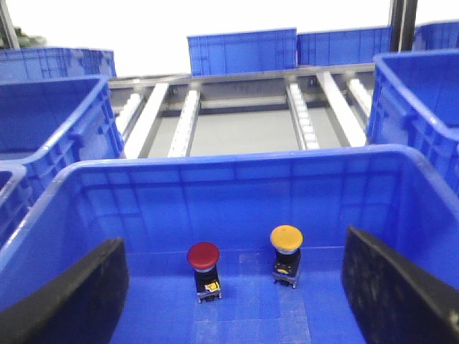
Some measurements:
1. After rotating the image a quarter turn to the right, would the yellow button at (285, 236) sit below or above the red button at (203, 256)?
Below.
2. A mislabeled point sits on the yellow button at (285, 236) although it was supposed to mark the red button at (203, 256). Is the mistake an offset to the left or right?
Right.
